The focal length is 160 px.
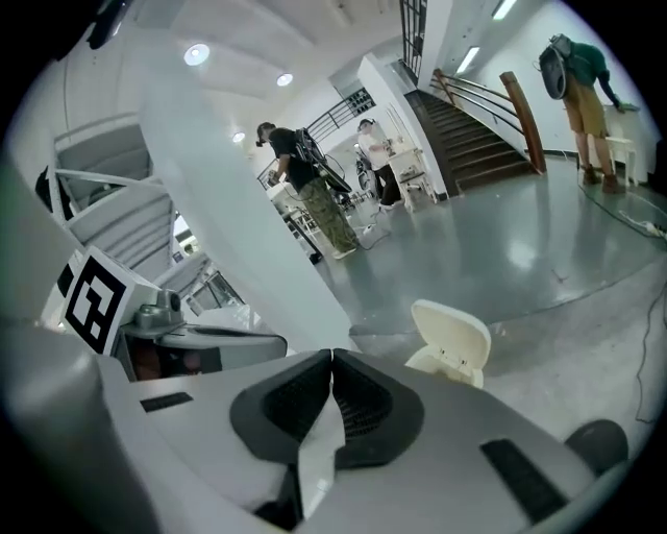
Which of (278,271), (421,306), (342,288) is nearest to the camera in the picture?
(421,306)

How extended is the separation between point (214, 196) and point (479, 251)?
1.273m

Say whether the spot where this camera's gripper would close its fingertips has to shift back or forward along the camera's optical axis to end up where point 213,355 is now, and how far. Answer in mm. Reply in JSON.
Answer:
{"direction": "back", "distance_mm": 20}

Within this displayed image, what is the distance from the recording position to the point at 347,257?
5.683 feet

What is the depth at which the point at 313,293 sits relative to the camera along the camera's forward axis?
64.0 centimetres

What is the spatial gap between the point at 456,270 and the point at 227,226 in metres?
1.047

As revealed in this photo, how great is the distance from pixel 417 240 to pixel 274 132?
1.699 metres

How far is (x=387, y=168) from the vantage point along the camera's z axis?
2416mm

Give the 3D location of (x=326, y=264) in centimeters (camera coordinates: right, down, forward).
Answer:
(-10.2, -3.5, 187.5)

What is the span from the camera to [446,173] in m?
1.562

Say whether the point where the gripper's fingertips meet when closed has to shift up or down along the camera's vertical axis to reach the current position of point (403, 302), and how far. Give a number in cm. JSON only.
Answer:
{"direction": "down", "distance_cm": 13.1}

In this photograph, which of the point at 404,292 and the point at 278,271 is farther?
the point at 404,292

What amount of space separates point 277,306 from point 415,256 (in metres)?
0.973

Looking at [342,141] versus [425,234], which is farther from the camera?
[342,141]

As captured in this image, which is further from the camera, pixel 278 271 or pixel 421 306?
pixel 278 271

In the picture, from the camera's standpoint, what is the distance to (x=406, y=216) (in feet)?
6.259

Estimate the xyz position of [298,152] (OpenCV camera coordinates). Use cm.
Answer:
(-36.0, -112.8, 132.7)

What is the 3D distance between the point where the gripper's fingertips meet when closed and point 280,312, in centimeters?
47.0

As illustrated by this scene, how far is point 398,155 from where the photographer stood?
192.2 centimetres

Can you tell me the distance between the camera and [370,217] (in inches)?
114.77

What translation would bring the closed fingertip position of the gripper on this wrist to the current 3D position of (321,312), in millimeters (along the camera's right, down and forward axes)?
(-51, 140, 548)

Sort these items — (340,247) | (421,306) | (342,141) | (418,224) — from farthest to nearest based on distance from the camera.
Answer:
(342,141), (340,247), (418,224), (421,306)

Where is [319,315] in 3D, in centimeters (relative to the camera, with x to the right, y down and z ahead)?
(-6.6, 20.2, 64.0)

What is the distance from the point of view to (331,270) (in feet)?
5.290

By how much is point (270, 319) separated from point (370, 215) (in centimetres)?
295.1

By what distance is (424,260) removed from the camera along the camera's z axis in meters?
0.963

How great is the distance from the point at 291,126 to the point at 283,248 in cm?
725.7
